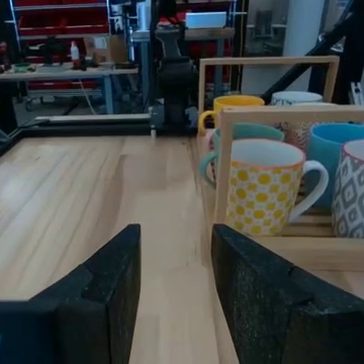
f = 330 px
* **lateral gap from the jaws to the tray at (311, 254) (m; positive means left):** -0.152
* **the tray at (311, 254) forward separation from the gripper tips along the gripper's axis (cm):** 19.3
